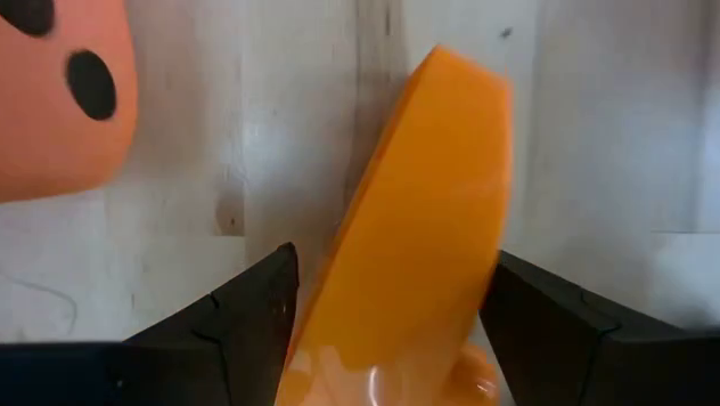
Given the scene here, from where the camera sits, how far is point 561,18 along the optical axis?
11.1 cm

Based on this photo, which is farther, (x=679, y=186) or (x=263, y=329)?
(x=679, y=186)

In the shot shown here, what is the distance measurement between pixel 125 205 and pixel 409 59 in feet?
0.324

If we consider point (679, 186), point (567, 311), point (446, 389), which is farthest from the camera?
point (679, 186)

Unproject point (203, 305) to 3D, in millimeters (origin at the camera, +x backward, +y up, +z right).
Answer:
(-69, -19, -29)

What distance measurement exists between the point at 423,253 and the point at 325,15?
2.97 inches

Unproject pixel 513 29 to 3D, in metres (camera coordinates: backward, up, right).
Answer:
(-0.111, 0.052, 0.046)

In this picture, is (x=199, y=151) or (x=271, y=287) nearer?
(x=271, y=287)

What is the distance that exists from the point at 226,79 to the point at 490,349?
12.1cm

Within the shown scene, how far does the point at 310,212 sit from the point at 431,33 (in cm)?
6.5

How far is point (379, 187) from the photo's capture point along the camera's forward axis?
0.272 ft

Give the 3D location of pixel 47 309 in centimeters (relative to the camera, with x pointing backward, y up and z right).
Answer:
(-11.9, -3.5, -10.2)

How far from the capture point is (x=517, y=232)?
0.119m

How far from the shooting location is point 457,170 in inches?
3.25

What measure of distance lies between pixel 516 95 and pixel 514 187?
2.8 centimetres

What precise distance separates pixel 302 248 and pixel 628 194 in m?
0.106

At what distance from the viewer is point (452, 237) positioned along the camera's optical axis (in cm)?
8.5

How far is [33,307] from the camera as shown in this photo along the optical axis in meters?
0.119

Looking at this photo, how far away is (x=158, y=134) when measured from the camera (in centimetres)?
11.3

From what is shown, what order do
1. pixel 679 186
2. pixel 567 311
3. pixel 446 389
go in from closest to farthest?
pixel 567 311, pixel 446 389, pixel 679 186

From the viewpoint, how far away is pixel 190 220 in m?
0.116

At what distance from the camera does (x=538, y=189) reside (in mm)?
118
